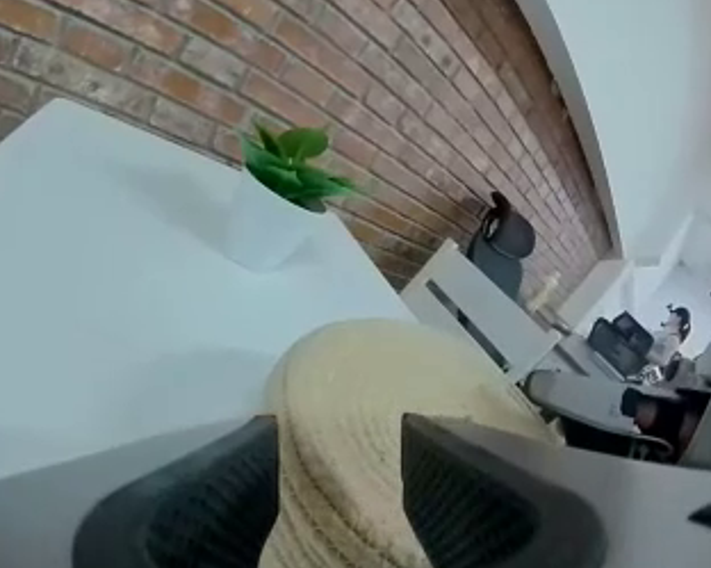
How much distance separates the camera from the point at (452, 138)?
88.3 centimetres

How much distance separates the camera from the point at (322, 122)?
67.6 centimetres

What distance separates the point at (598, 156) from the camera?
113.4 centimetres

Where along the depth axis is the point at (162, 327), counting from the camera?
24.7 centimetres

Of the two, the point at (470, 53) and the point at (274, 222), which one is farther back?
The point at (470, 53)

